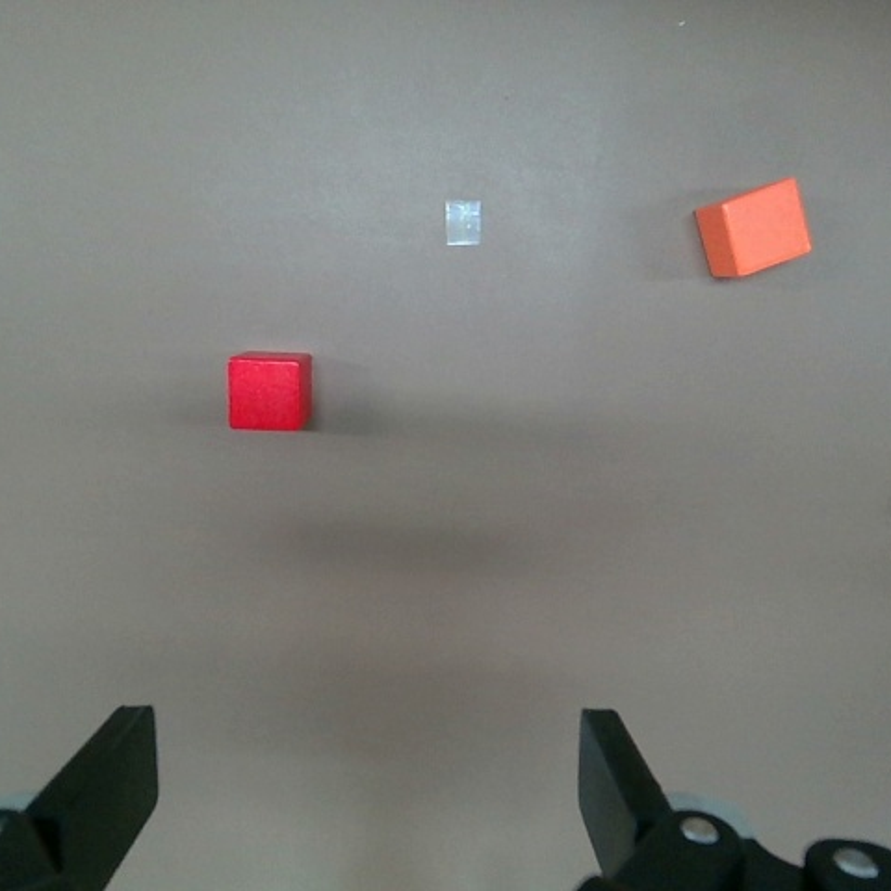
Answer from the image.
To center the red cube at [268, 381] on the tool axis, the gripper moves 91 millimeters left and 82 millimeters up.
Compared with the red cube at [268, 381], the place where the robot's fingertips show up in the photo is lower.
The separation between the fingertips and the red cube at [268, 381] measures 356 millimeters.
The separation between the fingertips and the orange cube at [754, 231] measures 432 millimeters.
